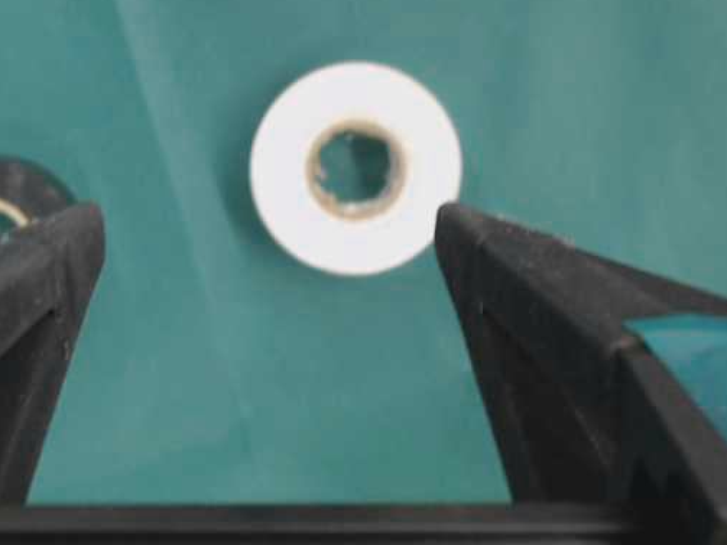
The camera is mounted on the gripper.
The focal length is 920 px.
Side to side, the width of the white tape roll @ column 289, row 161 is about 0.078 metres.
